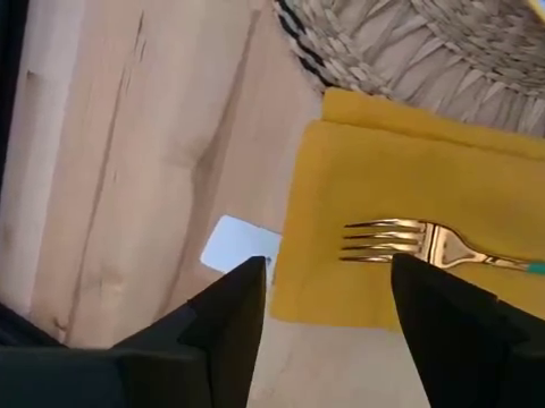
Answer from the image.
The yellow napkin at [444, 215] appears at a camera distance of 180 mm.
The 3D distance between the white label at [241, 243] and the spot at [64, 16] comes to 208 mm.
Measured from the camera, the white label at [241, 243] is 243 mm away.
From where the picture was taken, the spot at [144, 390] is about 38 mm away.
